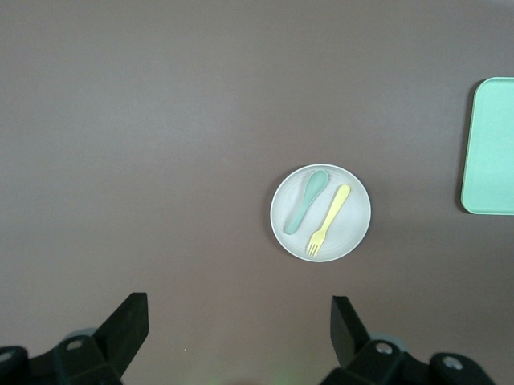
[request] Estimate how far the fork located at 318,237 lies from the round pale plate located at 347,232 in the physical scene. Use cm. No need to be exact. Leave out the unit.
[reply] 6
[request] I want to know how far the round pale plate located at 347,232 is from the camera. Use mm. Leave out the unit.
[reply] 641
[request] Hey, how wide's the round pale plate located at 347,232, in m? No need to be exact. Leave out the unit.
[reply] 0.20
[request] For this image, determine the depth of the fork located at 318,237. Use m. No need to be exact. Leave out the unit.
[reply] 0.64
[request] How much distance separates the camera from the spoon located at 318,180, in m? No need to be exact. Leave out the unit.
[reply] 0.62
